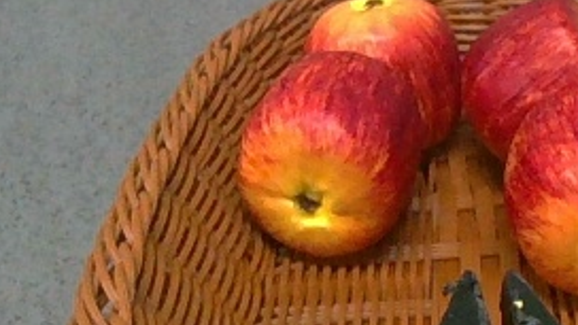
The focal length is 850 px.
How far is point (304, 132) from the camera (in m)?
0.280
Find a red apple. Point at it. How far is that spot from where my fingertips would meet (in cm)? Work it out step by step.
Where the fingertips would meet: at (470, 287), depth ≈ 10.2 cm
Red apple: at (400, 30), depth ≈ 33.7 cm
Forward = object depth − fingertip depth = 33.7 − 10.2 = 23.5 cm
Right of the fingertips ≈ -0.7 cm
Down from the fingertips ≈ -5.2 cm
Total distance = √(forward² + right² + down²) = √(23.5² + (-0.7)² + (-5.2)²) = 24.1 cm
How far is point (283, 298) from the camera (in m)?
0.295
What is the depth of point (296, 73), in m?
0.300
